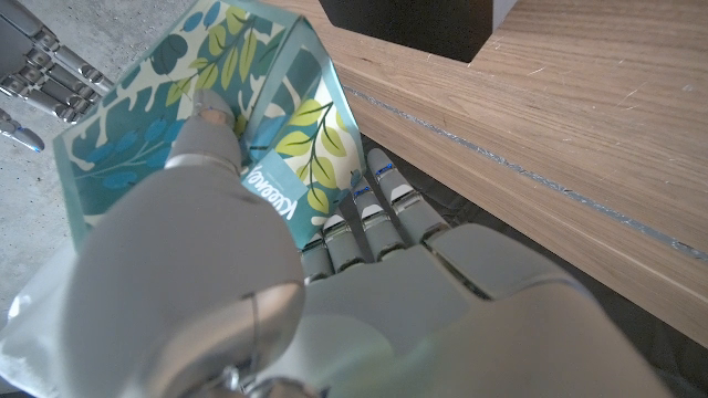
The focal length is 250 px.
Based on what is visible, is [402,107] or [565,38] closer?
[565,38]

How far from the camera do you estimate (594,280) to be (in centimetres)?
47.6

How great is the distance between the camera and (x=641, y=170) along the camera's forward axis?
235 millimetres

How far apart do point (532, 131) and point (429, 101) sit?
0.500ft

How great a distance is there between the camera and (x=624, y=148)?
0.229m

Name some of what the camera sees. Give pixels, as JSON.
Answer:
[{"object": "box", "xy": [299, 105]}]

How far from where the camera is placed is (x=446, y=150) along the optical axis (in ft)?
1.601

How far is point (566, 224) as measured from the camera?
39.2 centimetres

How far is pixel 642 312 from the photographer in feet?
1.489

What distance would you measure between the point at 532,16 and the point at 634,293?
0.476 meters

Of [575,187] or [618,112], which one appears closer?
[618,112]

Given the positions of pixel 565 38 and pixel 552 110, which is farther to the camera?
pixel 552 110

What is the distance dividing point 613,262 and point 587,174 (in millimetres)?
207

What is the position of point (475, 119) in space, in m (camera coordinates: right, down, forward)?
(0.178, -0.110, 0.349)

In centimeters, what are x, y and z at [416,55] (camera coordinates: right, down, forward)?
(9.1, -18.4, 33.2)

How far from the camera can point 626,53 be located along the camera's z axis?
0.572 ft

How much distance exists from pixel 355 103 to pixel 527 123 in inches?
17.01

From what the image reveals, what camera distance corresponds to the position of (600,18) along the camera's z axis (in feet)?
0.557
